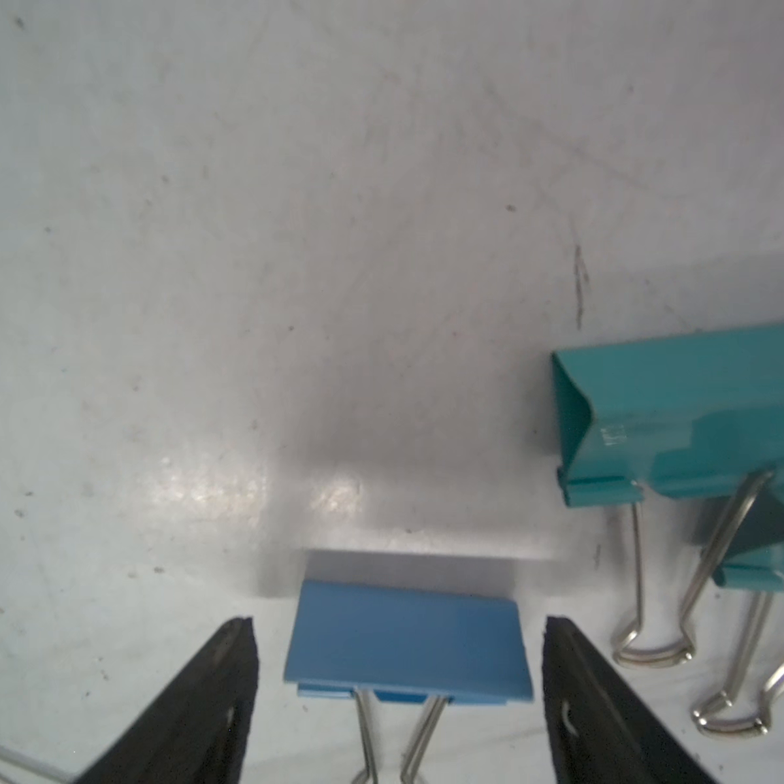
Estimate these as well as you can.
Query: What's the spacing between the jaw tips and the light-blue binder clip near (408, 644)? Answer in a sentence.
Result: The light-blue binder clip near (408, 644) is located 0.1 in from the end effector's fingertips.
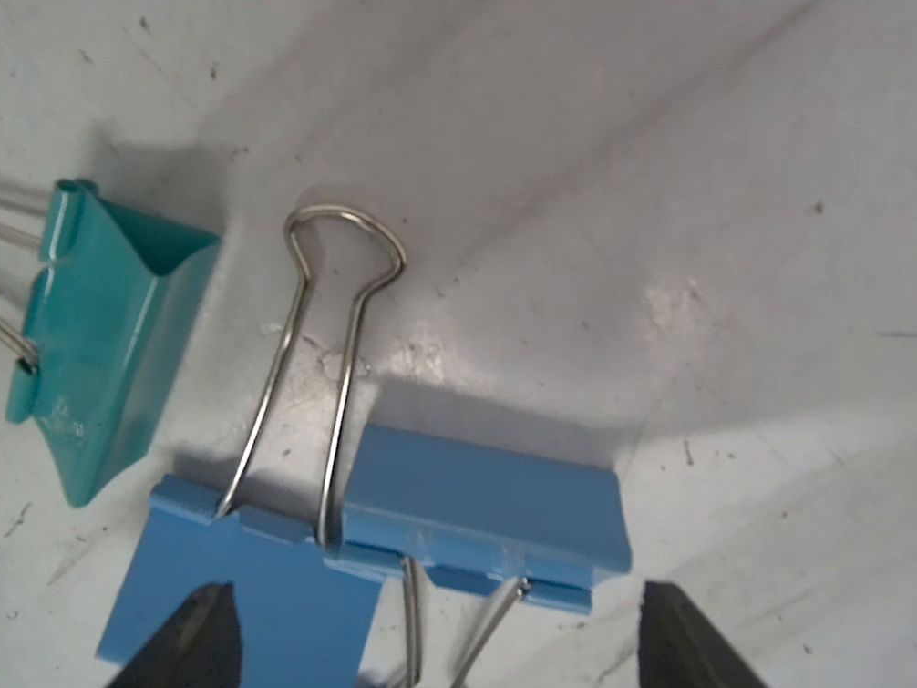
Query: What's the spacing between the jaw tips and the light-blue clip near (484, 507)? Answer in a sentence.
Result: The light-blue clip near (484, 507) is located 0.7 in from the end effector's fingertips.
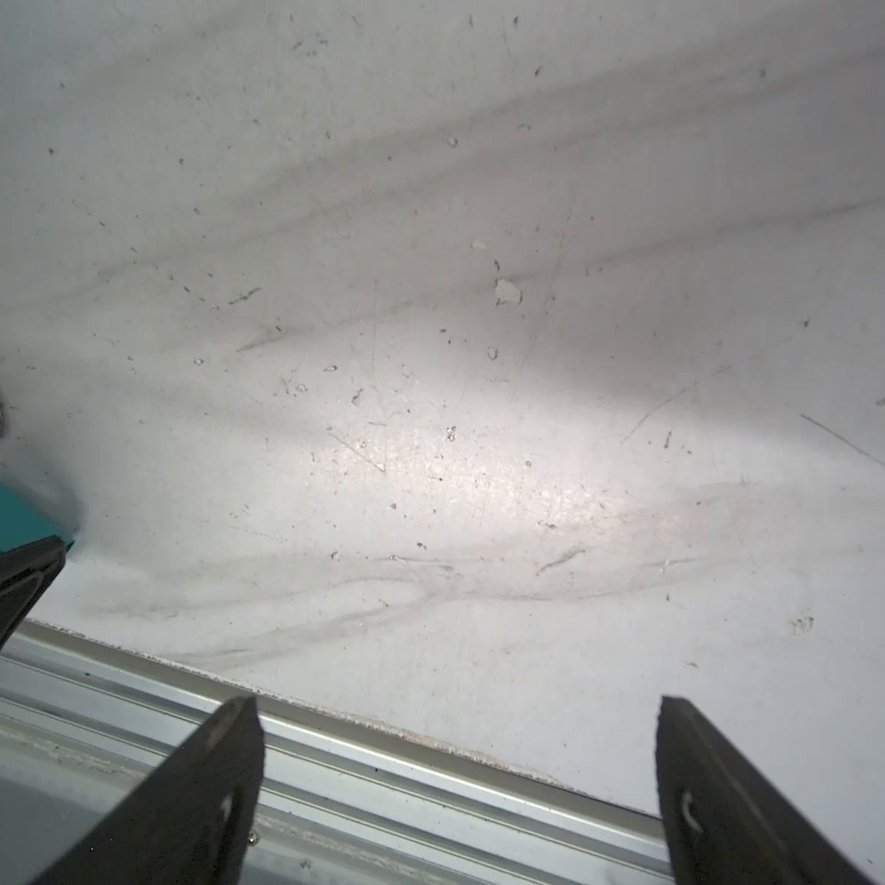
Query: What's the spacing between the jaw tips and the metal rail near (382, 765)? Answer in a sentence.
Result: The metal rail near (382, 765) is located 6.4 in from the end effector's fingertips.
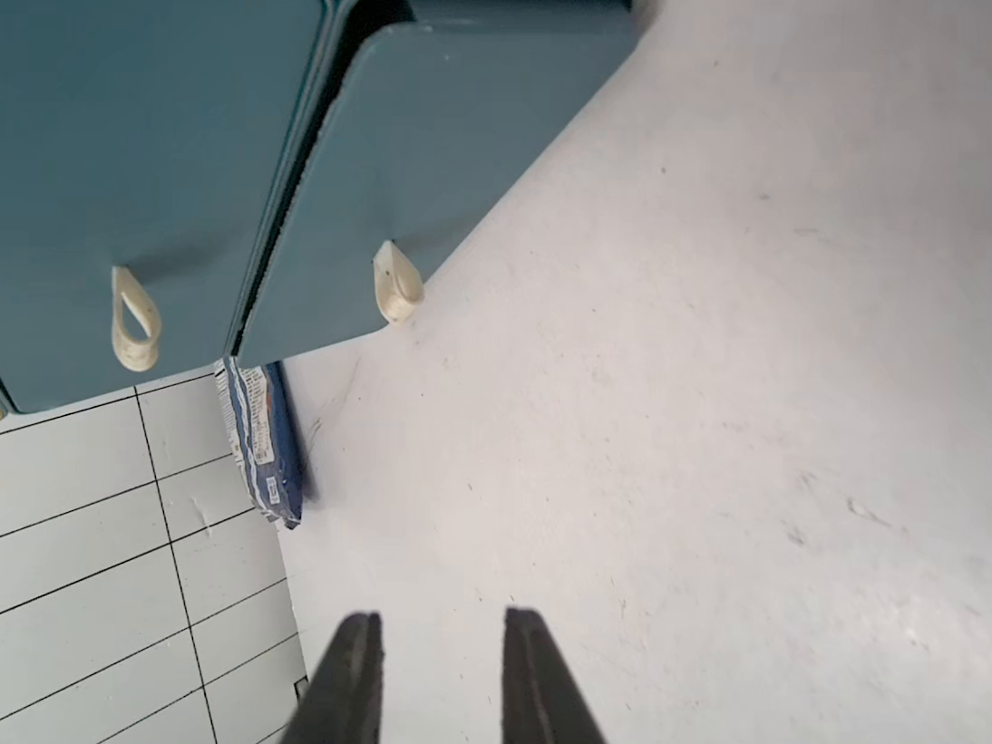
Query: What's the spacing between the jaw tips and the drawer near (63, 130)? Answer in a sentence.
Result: The drawer near (63, 130) is located 4.0 in from the end effector's fingertips.
